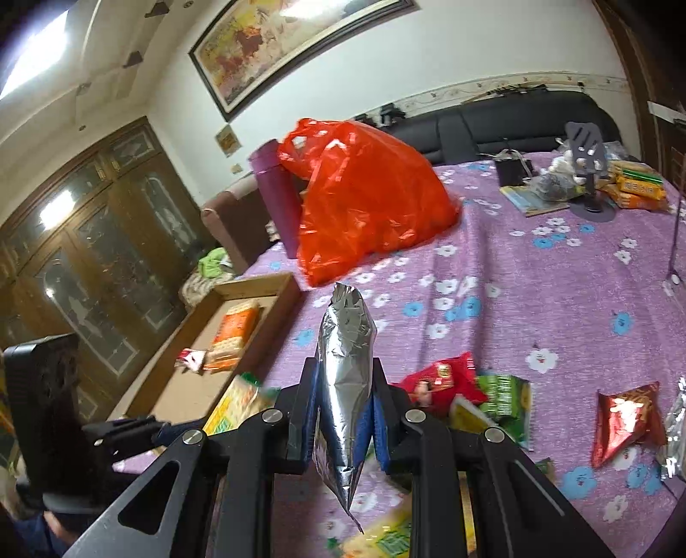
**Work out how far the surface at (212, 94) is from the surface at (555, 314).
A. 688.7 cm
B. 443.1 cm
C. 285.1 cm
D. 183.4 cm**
C

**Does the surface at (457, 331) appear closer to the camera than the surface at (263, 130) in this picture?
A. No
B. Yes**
B

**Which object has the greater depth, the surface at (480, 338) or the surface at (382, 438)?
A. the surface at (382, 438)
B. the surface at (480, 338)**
B

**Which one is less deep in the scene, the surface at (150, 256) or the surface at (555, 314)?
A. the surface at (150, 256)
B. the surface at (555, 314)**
B

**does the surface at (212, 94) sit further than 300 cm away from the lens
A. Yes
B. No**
B

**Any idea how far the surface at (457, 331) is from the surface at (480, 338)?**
2.2 cm.

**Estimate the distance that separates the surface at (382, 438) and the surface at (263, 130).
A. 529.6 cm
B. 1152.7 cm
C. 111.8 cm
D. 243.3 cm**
D

